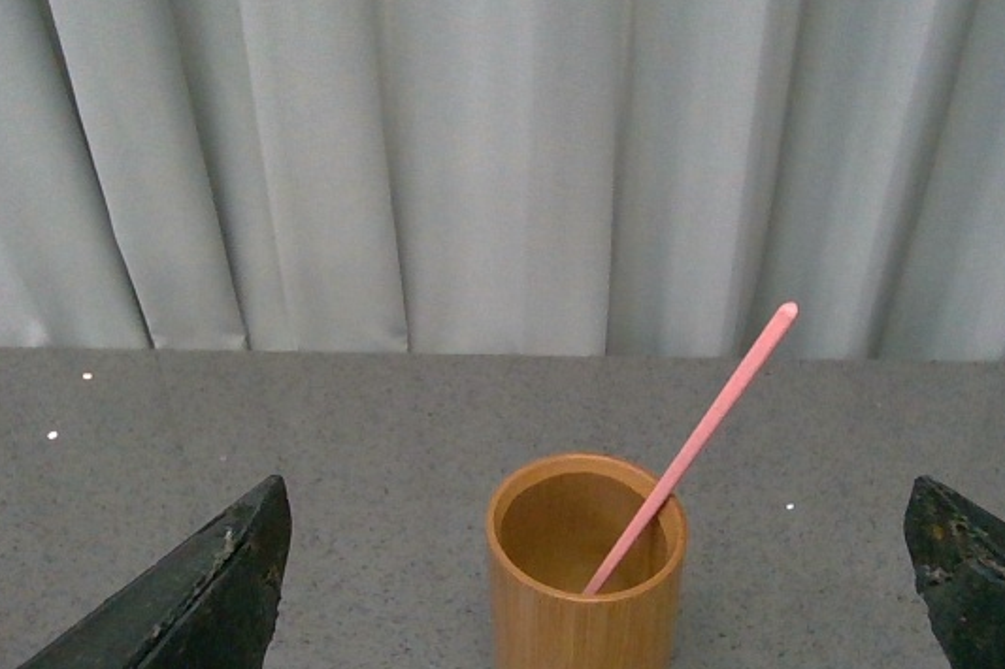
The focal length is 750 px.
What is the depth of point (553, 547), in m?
0.35
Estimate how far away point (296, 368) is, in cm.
62.8
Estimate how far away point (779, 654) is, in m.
0.40
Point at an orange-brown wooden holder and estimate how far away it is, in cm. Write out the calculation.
Pixel: (581, 658)
Opposite edges: (493, 612), (675, 612)
Size in pixels = 675 - 493 = 182 px
True size: about 7.4 cm
Depth = focal length * true size / size in pixels = 750 * 7.4 / 182 = 30.5 cm
